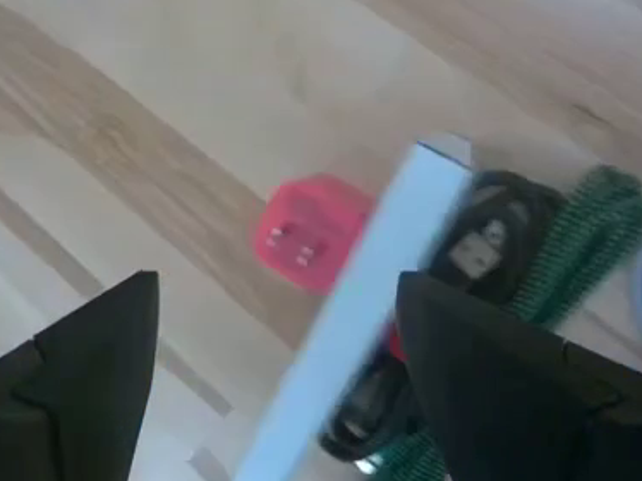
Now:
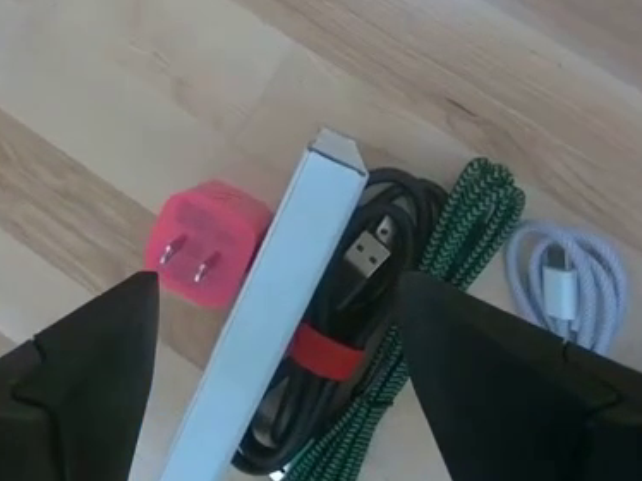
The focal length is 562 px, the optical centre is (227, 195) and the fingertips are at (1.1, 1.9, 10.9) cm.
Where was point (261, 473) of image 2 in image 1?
[349, 460]
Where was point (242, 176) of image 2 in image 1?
[353, 171]
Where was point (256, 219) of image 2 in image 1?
[362, 211]
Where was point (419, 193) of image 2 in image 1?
[534, 198]
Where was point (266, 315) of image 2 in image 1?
[358, 306]
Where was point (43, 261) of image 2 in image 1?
[161, 238]
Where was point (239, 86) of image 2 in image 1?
[356, 82]
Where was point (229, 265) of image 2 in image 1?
[333, 253]
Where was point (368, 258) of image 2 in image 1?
[474, 259]
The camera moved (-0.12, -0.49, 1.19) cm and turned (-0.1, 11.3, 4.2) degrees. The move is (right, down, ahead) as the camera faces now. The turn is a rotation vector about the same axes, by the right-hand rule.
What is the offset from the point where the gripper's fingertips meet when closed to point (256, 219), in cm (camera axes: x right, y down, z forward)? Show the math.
Same point in image 1: (362, 211)
Lens distortion: small
Corrected for the turn = (362, 211) rotated by (0.1, -11.3, -4.2) degrees = (249, 204)
Disparity in y = 204 − 219 = -15 px
Pixels from centre = 204 − 195 = 9 px
Depth = (focal length × move down − pixels from centre × move ahead) / disparity = (562 × (-0.49) − 9 × 1.19) / (-15) = (-275.38 − 10.71) / (-15) = -286.09 / (-15) = 19.1 cm
Right of the camera = (x − centre x) × depth / focal length = (256 − 227) × 19.1 / 562 = 1.0 cm
Down from the camera = (y − centre y) × depth / focal length = (219 − 195) × 19.1 / 562 = 0.8 cm
Offset = (right, down, depth) − fingertips = (1.0, 0.8, 19.1) − (1.1, 1.9, 10.9) = (-0.1, -1.1, 8.2) cm
Between the fingers? no
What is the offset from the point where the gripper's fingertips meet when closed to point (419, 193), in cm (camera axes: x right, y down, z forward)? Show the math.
Same point in image 1: (534, 198)
Lens distortion: small, but the parallax is too slight for a reliable depth
Depth by eye ≈ 19.5 cm
Right of the camera = (x − centre x) × depth / focal length = (419 − 227) × 19.5 / 562 = 6.7 cm
Down from the camera = (y − centre y) × depth / focal length = (193 − 195) × 19.5 / 562 = -0.1 cm
Offset = (right, down, depth) − fingertips = (6.7, -0.1, 19.5) − (1.1, 1.9, 10.9) = (5.6, -2.0, 8.6) cm
Between the fingers? no
